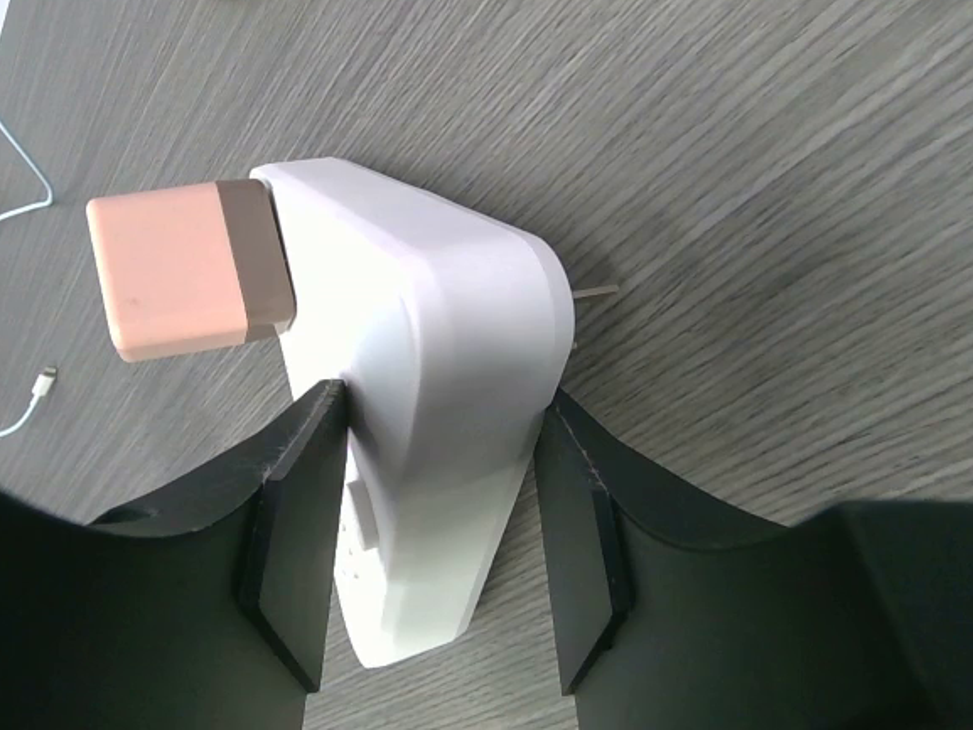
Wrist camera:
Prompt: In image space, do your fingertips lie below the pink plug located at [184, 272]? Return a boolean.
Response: True.

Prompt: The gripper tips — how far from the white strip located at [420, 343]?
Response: About 4.4 centimetres.

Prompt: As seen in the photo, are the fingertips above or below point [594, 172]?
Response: Below.

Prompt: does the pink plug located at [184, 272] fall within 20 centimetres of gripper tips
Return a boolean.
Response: True

